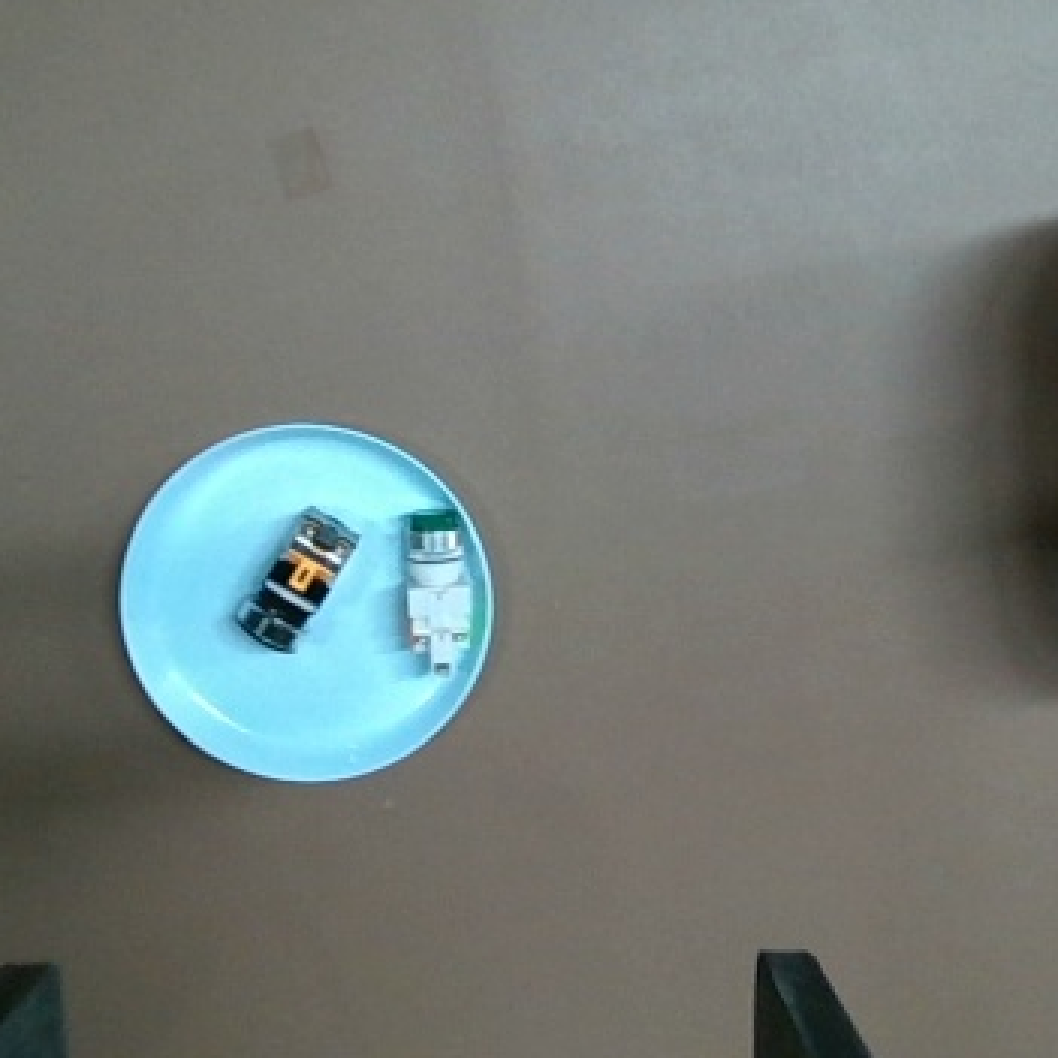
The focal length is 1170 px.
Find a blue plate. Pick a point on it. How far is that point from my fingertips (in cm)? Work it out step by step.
Where the fingertips would meet: at (418, 982), depth: about 16.4 cm
Blue plate: at (206, 664), depth: about 60.3 cm
Forward = object depth - fingertip depth = 60.3 - 16.4 = 43.9 cm
Right of the fingertips: about -13.7 cm
Down from the fingertips: about 0.2 cm
Distance = sqrt(forward^2 + right^2 + down^2) = sqrt(43.9^2 + (-13.7)^2 + 0.2^2) = 46.0 cm
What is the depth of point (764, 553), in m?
0.613
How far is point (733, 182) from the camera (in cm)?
57.5
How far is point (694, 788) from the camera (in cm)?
63.6
